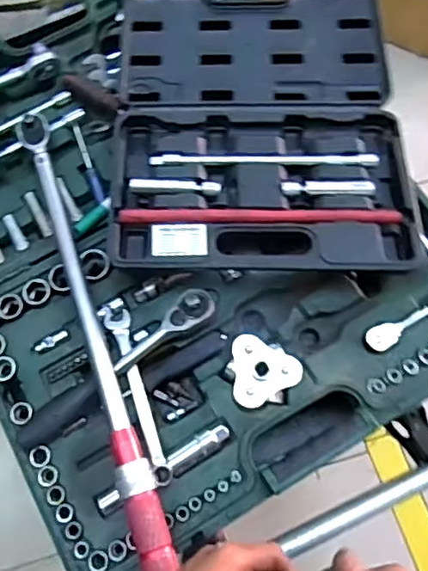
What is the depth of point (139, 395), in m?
0.614
